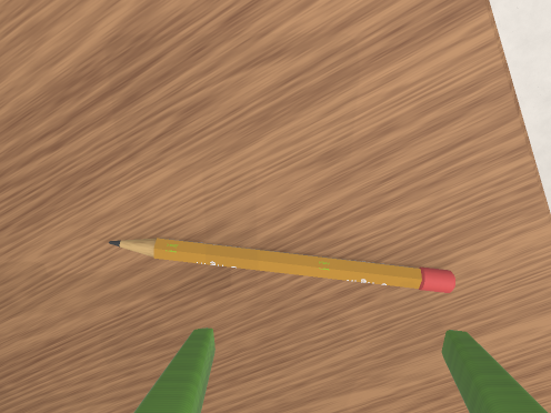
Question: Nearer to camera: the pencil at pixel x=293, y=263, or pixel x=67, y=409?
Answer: pencil at pixel x=293, y=263

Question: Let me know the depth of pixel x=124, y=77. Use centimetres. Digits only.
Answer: 11.3

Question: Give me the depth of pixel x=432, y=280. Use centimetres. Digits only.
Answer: 13.1

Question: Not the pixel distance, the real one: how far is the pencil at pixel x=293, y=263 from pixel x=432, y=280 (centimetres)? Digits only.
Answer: 4.9

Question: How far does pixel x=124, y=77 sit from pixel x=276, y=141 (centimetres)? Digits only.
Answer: 4.9

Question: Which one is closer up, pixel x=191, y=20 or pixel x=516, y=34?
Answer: pixel x=191, y=20

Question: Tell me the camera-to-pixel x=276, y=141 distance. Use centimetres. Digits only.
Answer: 11.9

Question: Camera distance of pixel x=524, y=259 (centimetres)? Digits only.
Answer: 13.4

